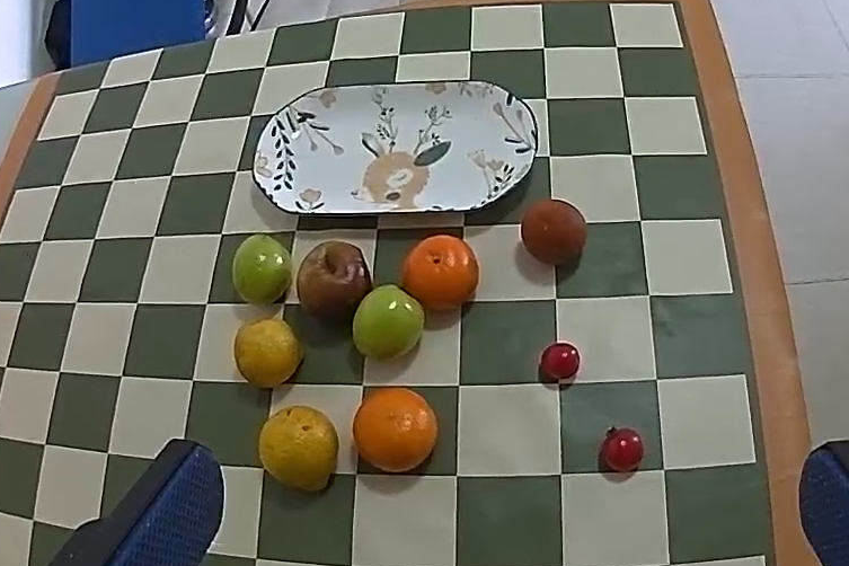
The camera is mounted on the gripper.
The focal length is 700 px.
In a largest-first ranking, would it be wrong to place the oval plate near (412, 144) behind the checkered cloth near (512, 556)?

No.

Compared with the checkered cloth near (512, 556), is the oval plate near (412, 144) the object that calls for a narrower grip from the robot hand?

Yes.

